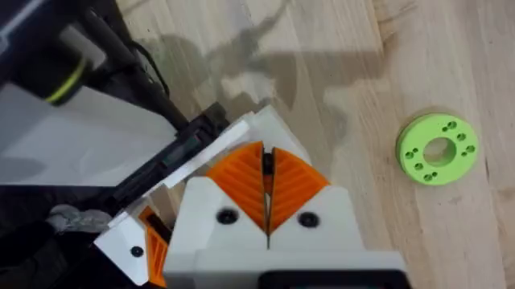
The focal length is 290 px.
the bright green round disc grip opening: 3.5 in
closer: the dark screw @ (308, 217) or the bright green round disc: The dark screw
true distance the dark screw @ (308, 217) to the bright green round disc @ (438, 168): 11.6 in
